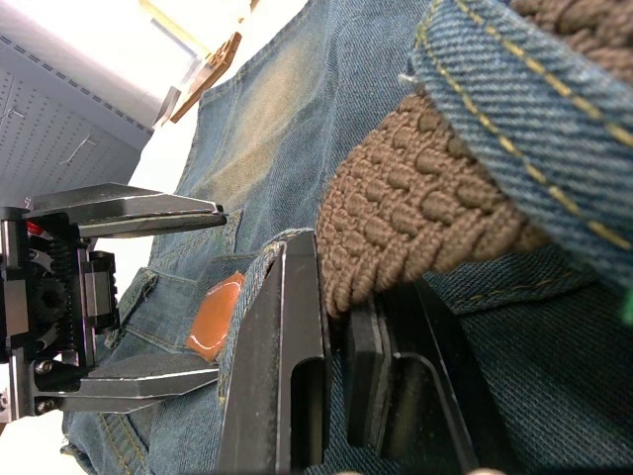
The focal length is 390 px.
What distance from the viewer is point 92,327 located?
164mm

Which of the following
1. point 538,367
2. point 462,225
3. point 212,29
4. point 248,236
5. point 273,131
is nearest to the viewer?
point 462,225

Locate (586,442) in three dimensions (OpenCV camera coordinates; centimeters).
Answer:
(5.1, 3.9, 7.2)

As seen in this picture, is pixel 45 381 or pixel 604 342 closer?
pixel 604 342

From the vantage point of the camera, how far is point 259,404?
0.06 meters

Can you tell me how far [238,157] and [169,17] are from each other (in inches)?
18.83

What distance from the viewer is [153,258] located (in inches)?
13.79

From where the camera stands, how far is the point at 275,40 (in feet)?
1.31

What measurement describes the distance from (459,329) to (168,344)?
0.21m

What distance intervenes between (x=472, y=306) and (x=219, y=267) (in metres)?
0.16

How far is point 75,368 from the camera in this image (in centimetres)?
15.6

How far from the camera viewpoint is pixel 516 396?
81 mm

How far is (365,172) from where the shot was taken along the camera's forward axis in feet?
0.23

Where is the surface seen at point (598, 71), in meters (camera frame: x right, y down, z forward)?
(0.036, -0.021, 0.049)

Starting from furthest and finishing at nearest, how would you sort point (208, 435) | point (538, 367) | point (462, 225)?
1. point (208, 435)
2. point (538, 367)
3. point (462, 225)

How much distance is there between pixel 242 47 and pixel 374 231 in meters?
0.62

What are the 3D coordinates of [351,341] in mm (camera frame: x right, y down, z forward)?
(6, 17, 61)

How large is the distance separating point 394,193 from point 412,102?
0.02 metres

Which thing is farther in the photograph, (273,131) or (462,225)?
(273,131)

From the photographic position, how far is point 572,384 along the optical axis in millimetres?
76

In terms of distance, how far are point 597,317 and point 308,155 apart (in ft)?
0.46

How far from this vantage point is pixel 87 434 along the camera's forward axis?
0.23 metres

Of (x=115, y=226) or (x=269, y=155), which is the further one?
(x=269, y=155)
